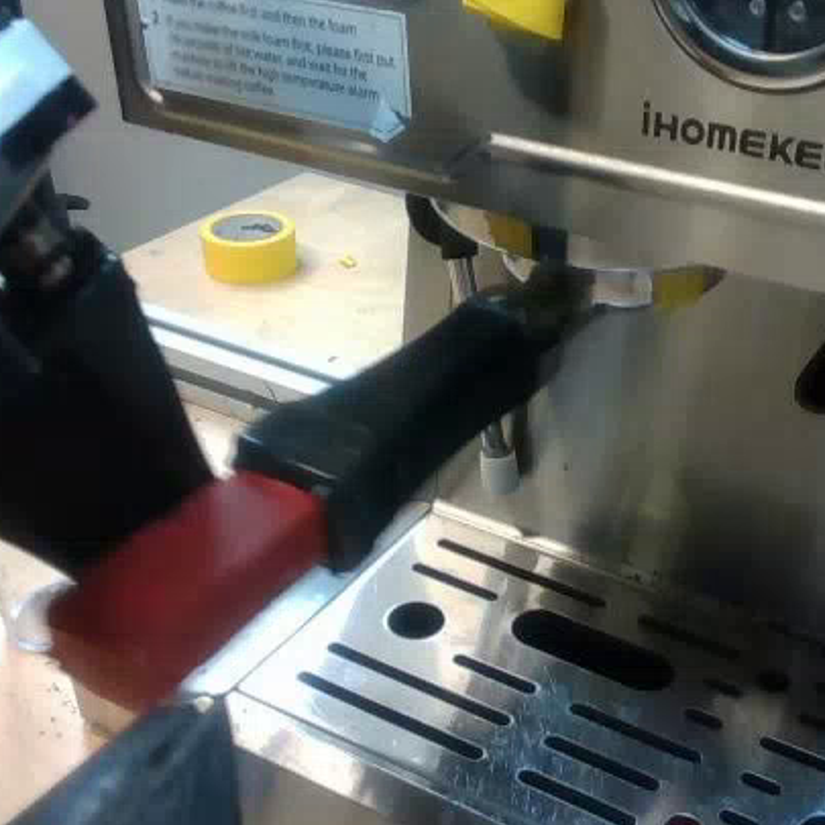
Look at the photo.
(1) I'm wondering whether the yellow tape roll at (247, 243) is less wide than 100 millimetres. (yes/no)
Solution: yes
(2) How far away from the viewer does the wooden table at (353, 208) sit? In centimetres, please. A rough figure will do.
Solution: 83 centimetres
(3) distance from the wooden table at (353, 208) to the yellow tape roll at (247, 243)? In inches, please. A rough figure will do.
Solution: 5 inches
